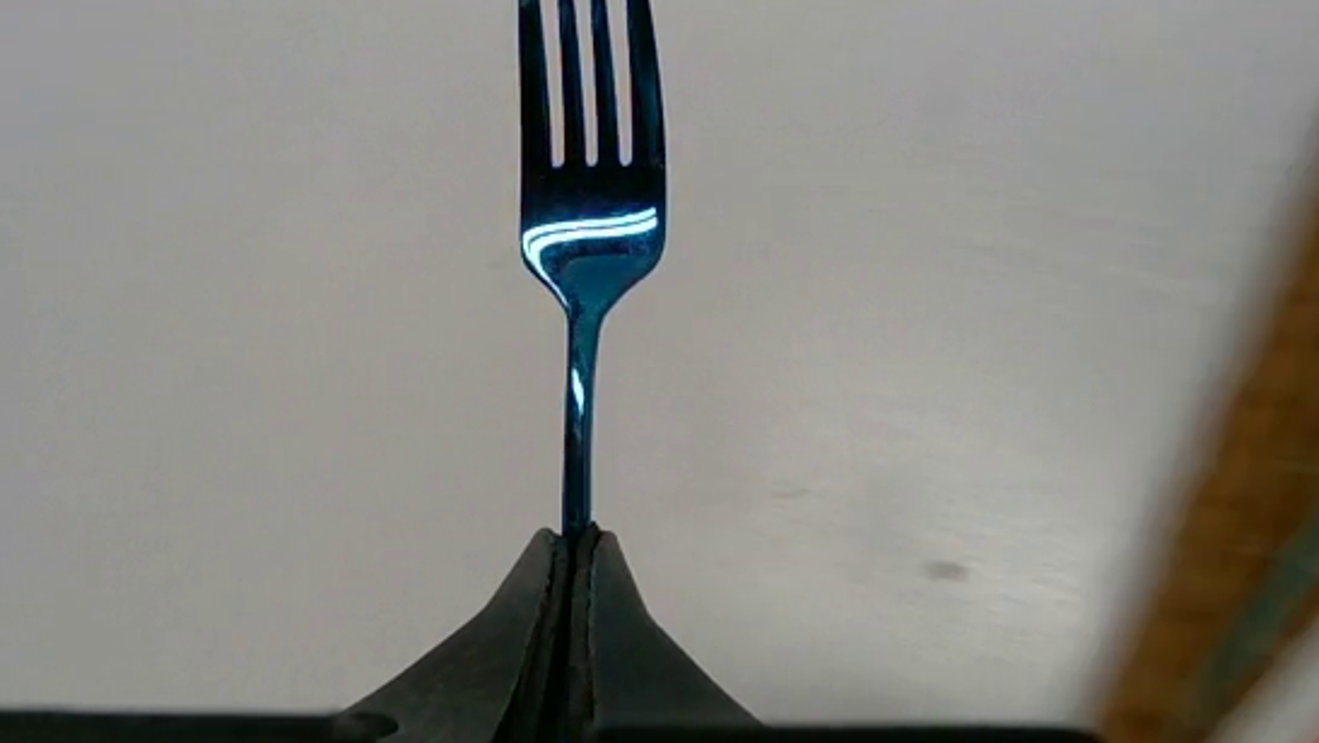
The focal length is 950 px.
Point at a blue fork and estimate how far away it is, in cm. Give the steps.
Position in the image: (594, 215)
Opposite edges: (521, 211), (663, 209)
Span in pixels = √((663 − 521)² + (211 − 209)²) = 142 px
Physical span ≈ 2.3 cm
Depth = focal length × physical span ÷ span in pixels = 950 × 2.3 ÷ 142 = 15.4 cm
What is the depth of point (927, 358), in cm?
31.1
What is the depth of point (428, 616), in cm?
35.8
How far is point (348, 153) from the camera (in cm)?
42.8
